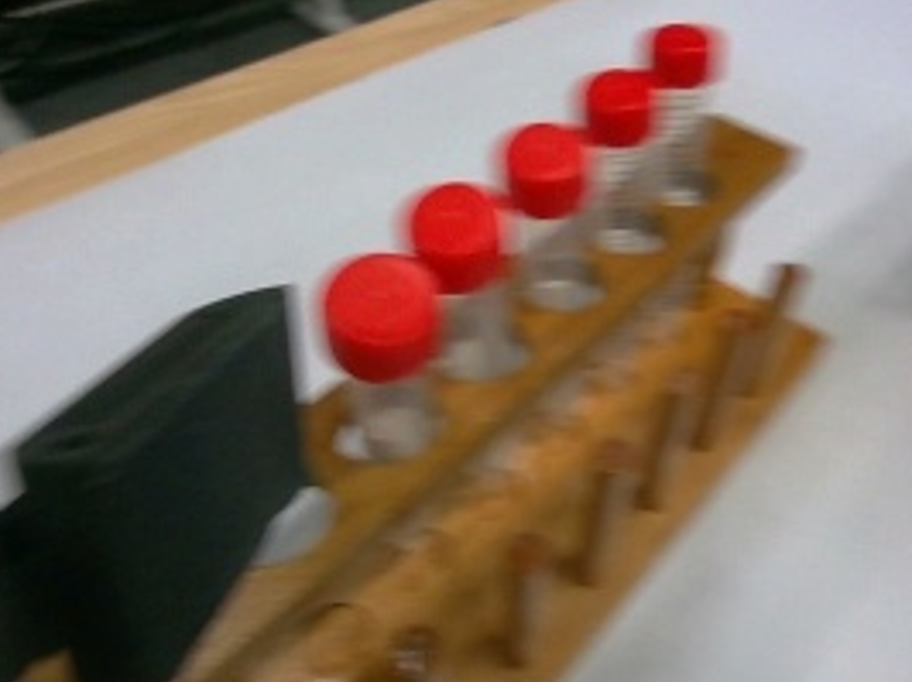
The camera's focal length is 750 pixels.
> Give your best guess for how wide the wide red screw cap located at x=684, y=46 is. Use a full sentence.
The estimated width of the wide red screw cap located at x=684, y=46 is 1.6 cm.
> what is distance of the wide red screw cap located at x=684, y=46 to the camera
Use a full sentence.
Relative to the camera, the wide red screw cap located at x=684, y=46 sits at a depth of 19.8 cm.
